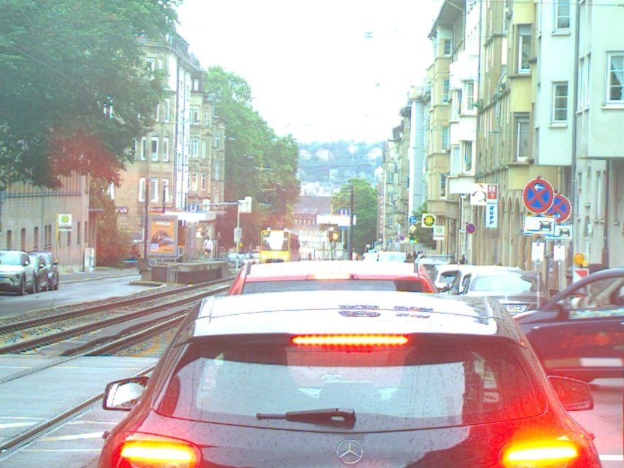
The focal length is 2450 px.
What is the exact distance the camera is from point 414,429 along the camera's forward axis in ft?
25.0

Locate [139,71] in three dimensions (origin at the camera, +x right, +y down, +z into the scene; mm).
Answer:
(-5461, -5091, 78002)

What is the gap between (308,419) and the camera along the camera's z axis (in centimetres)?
757

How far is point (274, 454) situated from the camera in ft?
24.9

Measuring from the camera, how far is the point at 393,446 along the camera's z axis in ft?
24.8

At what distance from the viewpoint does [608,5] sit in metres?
59.7

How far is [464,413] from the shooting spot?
25.1 feet

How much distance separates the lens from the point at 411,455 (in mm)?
7573

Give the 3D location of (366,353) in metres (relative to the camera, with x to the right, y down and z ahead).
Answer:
(0.17, 0.38, 7.82)

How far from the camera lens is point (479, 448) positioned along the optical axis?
7567mm

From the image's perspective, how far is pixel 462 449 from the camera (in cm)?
760
